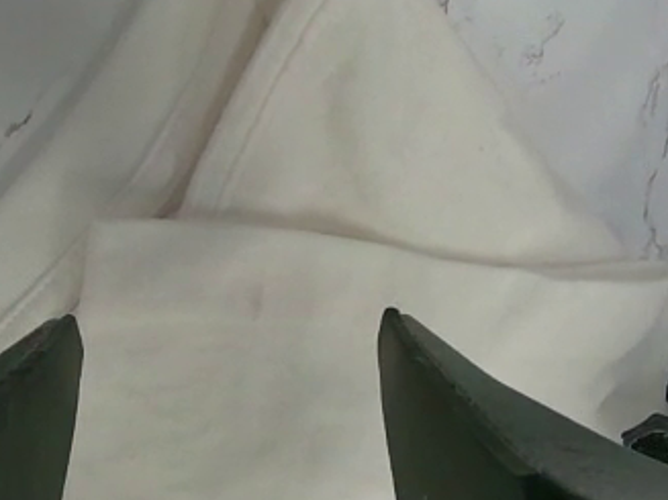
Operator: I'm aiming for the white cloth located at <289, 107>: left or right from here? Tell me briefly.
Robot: The answer is right.
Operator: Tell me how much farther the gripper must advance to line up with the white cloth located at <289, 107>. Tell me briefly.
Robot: 5.7 cm forward.
